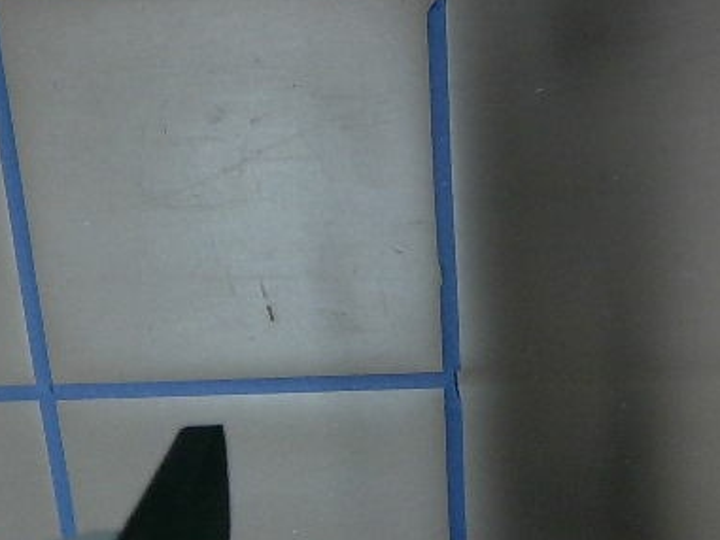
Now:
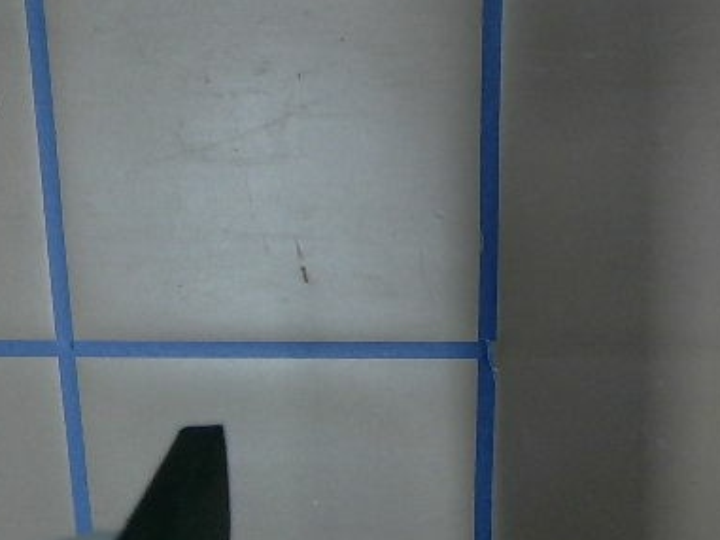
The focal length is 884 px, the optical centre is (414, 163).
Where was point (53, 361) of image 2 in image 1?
[35, 405]
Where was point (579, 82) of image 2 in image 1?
[527, 116]
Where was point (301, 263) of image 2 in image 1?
[266, 302]
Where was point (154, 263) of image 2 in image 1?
[124, 307]
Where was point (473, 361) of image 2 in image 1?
[439, 391]
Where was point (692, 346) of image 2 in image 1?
[654, 368]
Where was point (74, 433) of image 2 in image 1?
[59, 472]
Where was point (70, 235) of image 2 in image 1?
[43, 283]
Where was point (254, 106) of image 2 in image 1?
[211, 153]
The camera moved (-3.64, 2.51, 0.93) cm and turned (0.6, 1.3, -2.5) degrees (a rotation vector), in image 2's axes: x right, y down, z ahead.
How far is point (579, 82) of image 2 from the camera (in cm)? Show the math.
In image 1: (527, 116)
Lens distortion: small
With the camera's turn undone = (527, 116) rotated by (-0.6, -1.3, 2.5) degrees = (508, 130)
Disparity in x = 508 - 579 = -71 px
Pixels from centre = 508 - 414 = 94 px
Depth = (focal length * move right - pixels from centre * move ahead) / disparity = (884 * (-3.64) - 94 * 0.93) / (-71) = (-3217.76 - 87.42) / (-71) = -3305.18 / (-71) = 46.6 cm
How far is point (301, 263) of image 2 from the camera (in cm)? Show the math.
In image 1: (266, 302)
Lens distortion: small
With the camera's turn undone = (266, 302) rotated by (-0.6, -1.3, 2.5) degrees = (239, 305)
Disparity in x = 239 - 301 = -62 px
Pixels from centre = 239 - 414 = -175 px
Depth = (focal length * move right - pixels from centre * move ahead) / disparity = (884 * (-3.64) - (-175) * 0.93) / (-62) = (-3217.76 - (-162.75)) / (-62) = -3055.01 / (-62) = 49.3 cm
